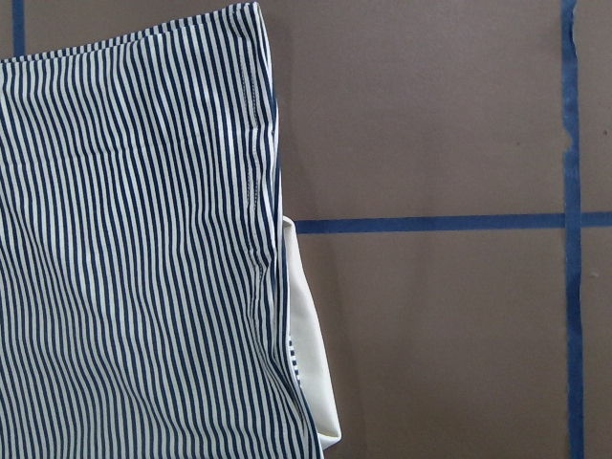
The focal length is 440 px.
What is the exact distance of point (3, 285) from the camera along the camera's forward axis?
13.17 inches

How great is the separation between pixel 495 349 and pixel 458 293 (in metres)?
0.045

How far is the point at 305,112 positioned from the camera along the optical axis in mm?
312

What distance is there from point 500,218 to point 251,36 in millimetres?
210

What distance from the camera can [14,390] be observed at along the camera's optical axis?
33.2 cm

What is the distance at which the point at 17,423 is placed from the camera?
332 mm

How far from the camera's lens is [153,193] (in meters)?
0.317

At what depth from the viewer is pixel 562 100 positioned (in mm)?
292

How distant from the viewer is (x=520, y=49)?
29.5 centimetres

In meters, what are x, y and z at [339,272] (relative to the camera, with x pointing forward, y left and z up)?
(0.310, -0.023, -0.031)

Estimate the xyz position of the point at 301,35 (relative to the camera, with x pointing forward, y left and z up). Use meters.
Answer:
(0.313, 0.004, 0.136)

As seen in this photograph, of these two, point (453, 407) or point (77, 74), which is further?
point (77, 74)

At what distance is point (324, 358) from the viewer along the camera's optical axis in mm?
306

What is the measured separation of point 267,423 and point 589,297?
0.231 m

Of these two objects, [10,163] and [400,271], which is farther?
[10,163]

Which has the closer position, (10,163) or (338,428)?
(338,428)

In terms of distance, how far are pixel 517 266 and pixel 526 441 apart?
117 mm

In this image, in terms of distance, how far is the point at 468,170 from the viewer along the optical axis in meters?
0.299

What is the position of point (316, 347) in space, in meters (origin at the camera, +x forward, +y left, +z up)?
(0.306, -0.007, -0.083)

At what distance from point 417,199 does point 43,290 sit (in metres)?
0.282

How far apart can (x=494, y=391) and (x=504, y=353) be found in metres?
0.027
